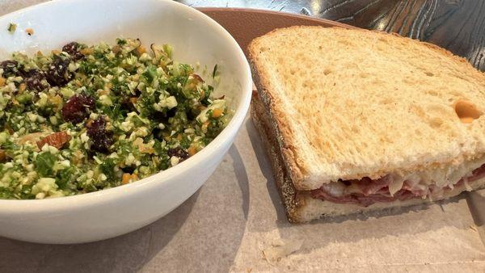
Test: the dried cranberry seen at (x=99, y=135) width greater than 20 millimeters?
no

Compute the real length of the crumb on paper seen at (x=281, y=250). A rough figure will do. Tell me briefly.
Approximately 21 millimeters.

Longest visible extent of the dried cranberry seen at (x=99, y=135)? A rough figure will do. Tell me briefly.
Approximately 15 millimeters.

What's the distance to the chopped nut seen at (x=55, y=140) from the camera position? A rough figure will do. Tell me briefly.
It's roughly 246 millimeters from the lens.

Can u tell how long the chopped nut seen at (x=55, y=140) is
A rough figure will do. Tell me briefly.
It measures roughly 14 millimeters.

